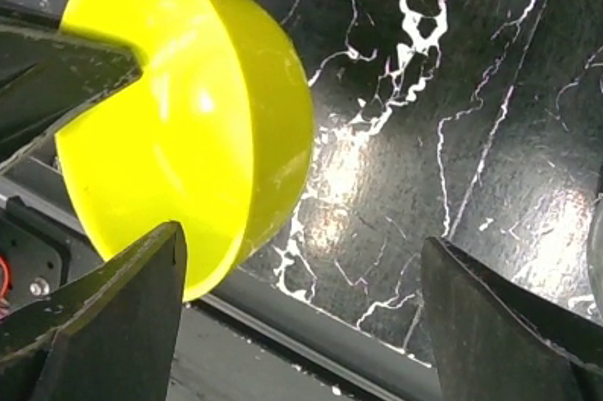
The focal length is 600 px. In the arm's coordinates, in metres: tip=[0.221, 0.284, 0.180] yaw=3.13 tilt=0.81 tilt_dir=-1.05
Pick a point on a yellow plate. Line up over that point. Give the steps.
Yellow plate: at (201, 145)
Where the gripper would land: (458, 154)
Gap right in the image ≈ -0.080 m
Gap up in the image ≈ 0.012 m
Image right, in the arm's axes = (cos(yaw), sin(yaw)) = (cos(3.13), sin(3.13)) = (-1.000, 0.012)
Image up, in the arm's axes = (-sin(yaw), cos(yaw)) = (-0.012, -1.000)
Move = gap right × image right + gap up × image up = -0.080 × (-1.000, 0.012) + 0.012 × (-0.012, -1.000) = (0.080, -0.013) m
New position = tip + move = (0.221, 0.284) + (0.080, -0.013) = (0.301, 0.271) m
Distance to move = √(0.080² + (-0.013)²) = 0.081 m
Lined up before moving (within 0.02 m)? 0.081 ≥ 0.02, so no
